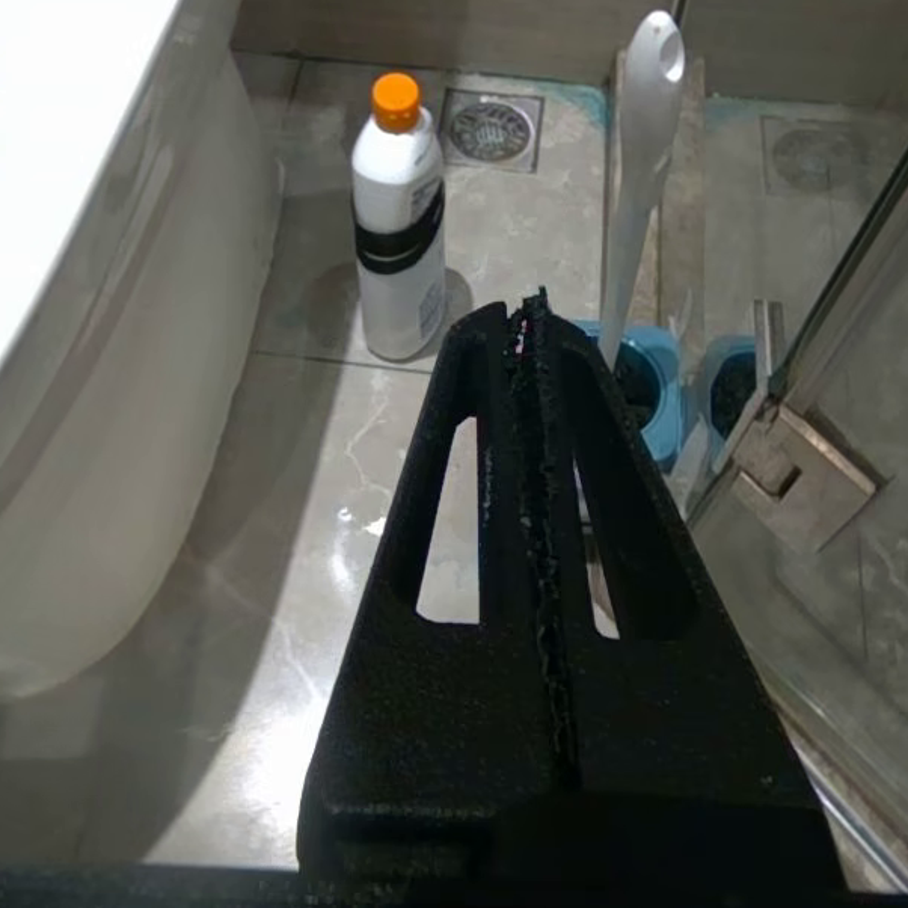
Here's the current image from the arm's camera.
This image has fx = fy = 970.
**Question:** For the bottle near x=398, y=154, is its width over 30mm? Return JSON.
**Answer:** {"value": true}

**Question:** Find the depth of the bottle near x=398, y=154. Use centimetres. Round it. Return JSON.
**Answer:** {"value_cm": 64}

